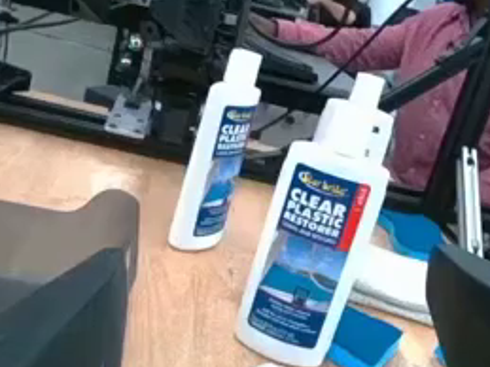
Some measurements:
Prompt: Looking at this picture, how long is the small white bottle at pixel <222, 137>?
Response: I'd guess 18.0 cm.

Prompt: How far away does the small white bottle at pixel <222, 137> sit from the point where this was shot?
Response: Maybe 51.1 cm.

